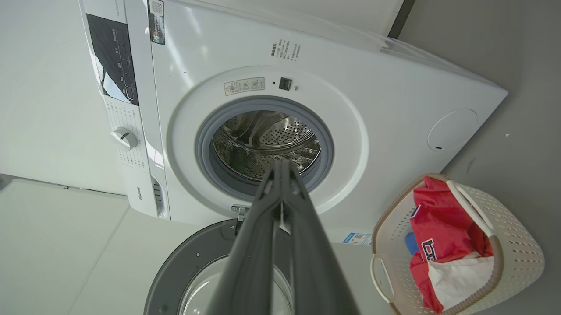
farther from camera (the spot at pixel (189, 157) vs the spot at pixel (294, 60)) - The spot at pixel (189, 157).
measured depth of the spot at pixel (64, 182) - 142.6 centimeters.
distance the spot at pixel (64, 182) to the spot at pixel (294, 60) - 185.8 centimeters.
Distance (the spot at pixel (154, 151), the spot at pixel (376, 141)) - 51.9 centimeters.
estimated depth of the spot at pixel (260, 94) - 44.0 centimeters.
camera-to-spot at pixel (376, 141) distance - 48.8 centimeters.
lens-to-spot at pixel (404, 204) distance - 53.1 centimeters.
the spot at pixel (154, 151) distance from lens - 51.4 centimeters.
